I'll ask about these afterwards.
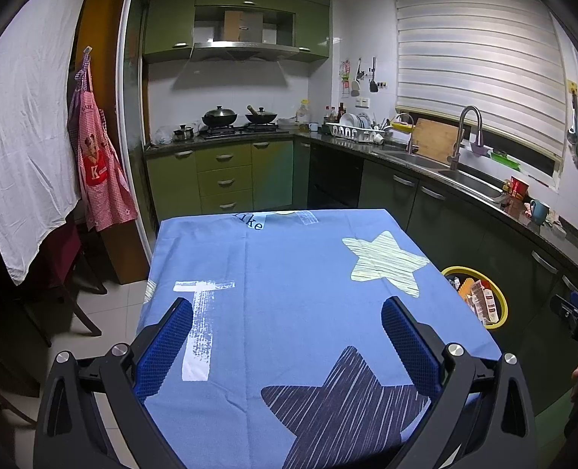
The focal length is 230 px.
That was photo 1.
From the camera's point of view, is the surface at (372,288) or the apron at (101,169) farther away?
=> apron at (101,169)
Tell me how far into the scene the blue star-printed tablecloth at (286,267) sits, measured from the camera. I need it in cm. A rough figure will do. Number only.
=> 46
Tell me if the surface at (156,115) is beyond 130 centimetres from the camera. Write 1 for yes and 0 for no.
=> 1
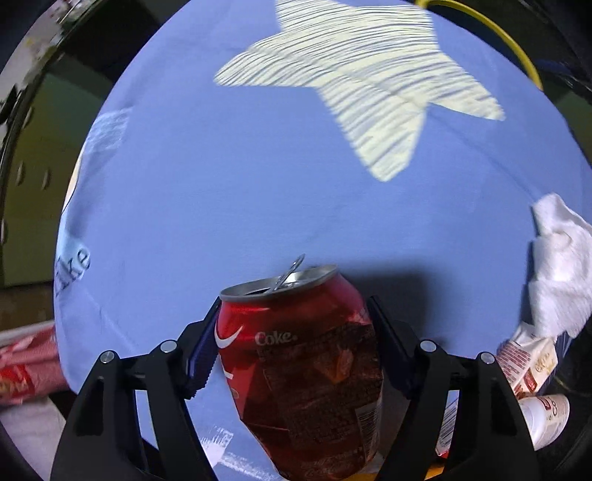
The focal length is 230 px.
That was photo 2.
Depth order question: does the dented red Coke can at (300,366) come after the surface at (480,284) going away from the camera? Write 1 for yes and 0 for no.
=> 0
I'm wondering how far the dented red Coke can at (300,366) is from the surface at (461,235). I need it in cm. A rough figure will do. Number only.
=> 12
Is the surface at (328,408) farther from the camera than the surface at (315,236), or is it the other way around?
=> surface at (315,236)
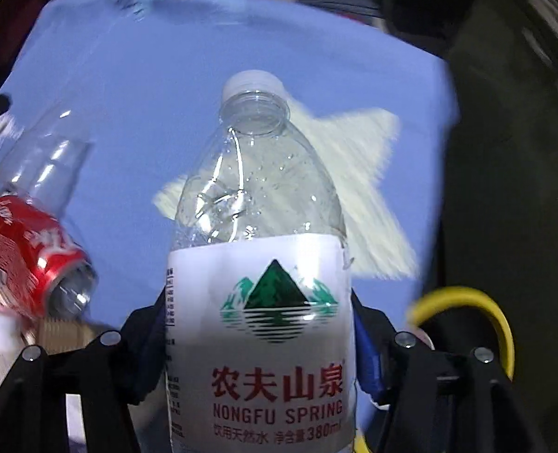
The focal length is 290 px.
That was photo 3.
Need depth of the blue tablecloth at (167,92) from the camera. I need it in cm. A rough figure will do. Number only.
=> 23
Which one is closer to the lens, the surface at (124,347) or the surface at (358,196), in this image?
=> surface at (124,347)
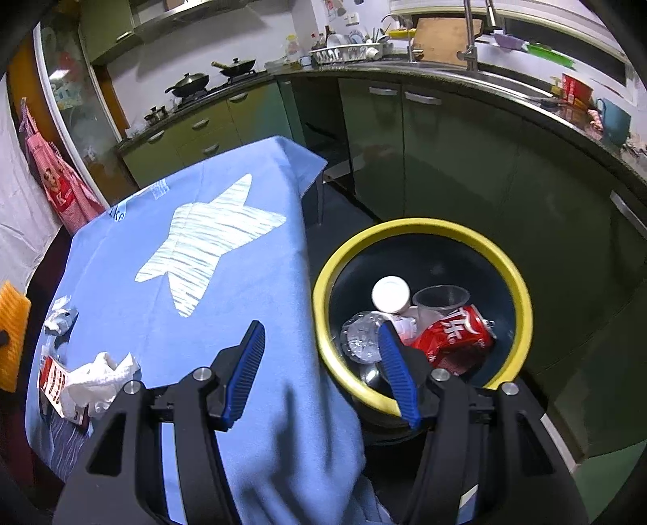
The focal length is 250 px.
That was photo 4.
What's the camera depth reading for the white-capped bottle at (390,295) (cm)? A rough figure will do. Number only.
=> 30
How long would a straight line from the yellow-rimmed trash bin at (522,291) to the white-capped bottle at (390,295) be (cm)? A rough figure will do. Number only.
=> 16
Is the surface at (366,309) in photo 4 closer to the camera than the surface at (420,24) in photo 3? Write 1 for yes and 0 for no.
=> 1
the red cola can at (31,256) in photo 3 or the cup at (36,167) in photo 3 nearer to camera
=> red cola can
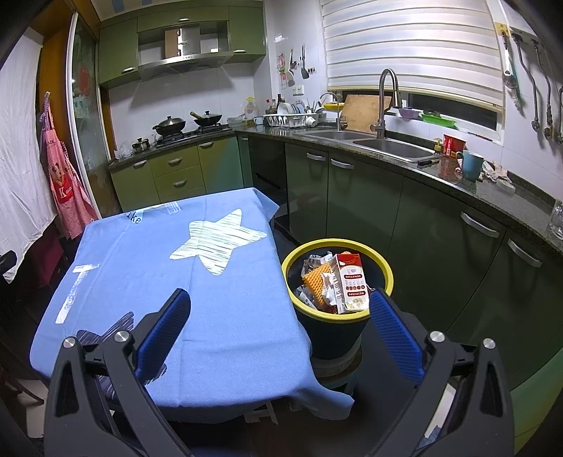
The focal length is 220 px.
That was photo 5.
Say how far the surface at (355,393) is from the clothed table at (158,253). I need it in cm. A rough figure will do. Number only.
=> 90
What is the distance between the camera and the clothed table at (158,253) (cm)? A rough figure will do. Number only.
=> 44
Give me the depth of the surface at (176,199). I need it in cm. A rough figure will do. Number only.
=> 190
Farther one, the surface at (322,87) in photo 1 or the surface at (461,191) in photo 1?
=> surface at (322,87) in photo 1
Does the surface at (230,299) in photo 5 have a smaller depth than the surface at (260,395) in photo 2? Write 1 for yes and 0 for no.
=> 0
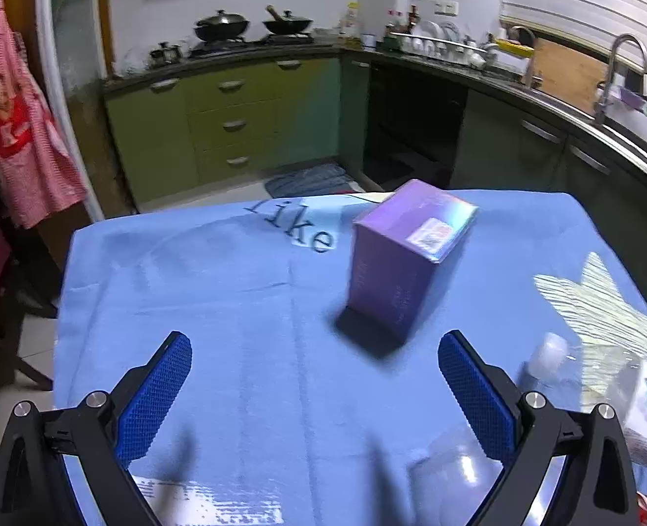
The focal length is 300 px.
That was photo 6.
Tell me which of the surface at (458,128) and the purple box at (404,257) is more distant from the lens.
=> surface at (458,128)
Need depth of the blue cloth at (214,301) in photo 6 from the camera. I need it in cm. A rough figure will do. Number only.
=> 22
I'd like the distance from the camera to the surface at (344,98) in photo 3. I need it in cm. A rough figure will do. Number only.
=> 24
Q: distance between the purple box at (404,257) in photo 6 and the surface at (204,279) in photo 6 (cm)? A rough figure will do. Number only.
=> 16
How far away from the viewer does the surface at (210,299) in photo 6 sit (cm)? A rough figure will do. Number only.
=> 22
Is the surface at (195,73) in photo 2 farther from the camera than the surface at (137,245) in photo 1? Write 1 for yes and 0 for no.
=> 0
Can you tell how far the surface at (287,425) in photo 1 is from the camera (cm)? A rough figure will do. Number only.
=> 20
